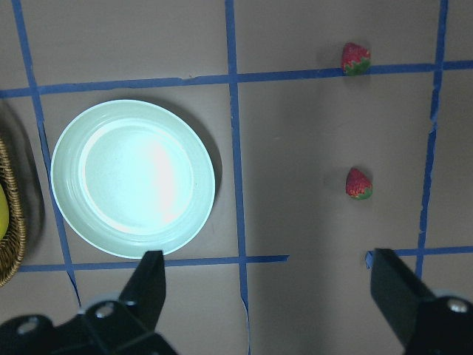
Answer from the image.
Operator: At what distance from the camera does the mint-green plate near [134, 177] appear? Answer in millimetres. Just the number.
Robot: 434
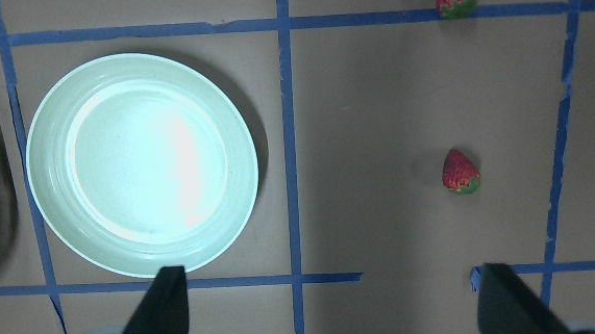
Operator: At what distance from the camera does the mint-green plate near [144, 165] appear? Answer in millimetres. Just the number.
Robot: 434
